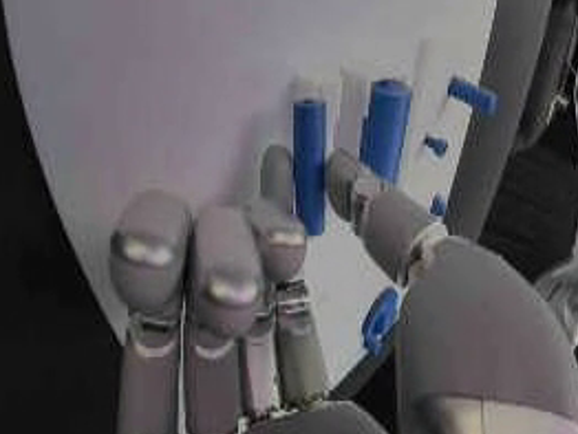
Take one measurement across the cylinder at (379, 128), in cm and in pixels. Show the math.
Actual size ≈ 2.2 cm
Endpoints: (365, 126), (404, 133)
Size in the image = √((404 − 365)² + (133 − 126)²) = 40 px
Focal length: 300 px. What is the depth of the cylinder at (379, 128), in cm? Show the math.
Depth = focal length × actual size / size in the image = 300 × 2.2 / 40 = 16.5 cm
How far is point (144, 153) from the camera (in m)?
0.10
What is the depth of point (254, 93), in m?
0.12
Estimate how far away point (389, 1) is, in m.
0.15
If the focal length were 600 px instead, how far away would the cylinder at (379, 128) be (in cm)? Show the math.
Depth = focal length × actual size / size in the image = 600 × 2.2 / 40 = 33.0 cm
